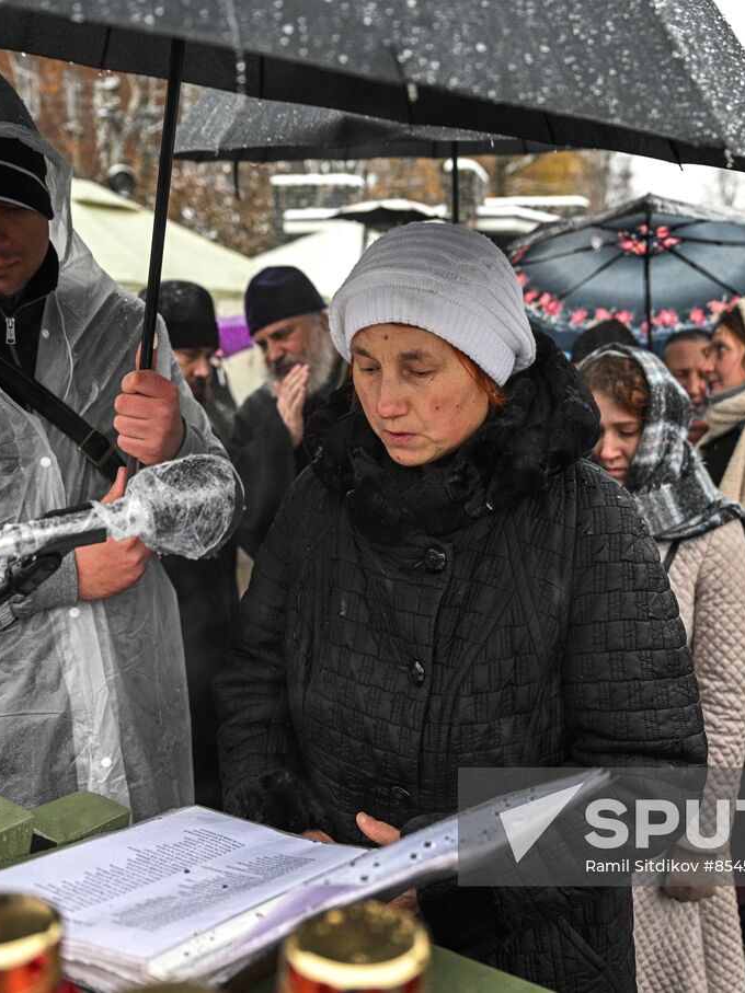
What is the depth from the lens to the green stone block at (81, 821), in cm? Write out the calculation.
Edge pixels: (33, 839), (129, 809)
True size parallel to the image plane ≈ 12.6 cm
Apparent size = √((129 − 33)² + (839 − 809)²) = 101 px
Focal length ≈ 1040 px
Depth = focal length × true size ÷ apparent size = 1040 × 12.6 ÷ 101 = 129.7 cm
